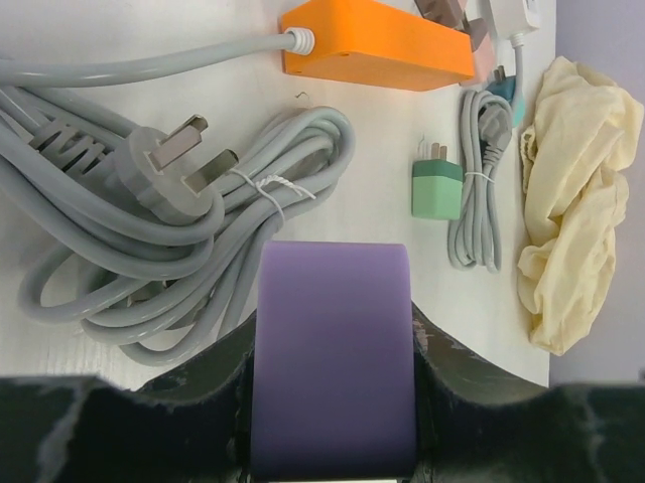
what is distance of the purple strip near (x=334, y=302) to the camera
Answer in millimeters. Digits only. Answer: 89
What distance is there between the green adapter near (x=437, y=188) and the purple strip near (x=334, y=302), in millimeters? Digits only. Answer: 268
Tell me the distance from the viewpoint to the green adapter near (x=437, y=188). Answer in millimeters. Digits only. Answer: 337
Next: the orange power strip near (x=374, y=45) or the surface at (x=585, y=278), which is closer to the camera? Answer: orange power strip near (x=374, y=45)
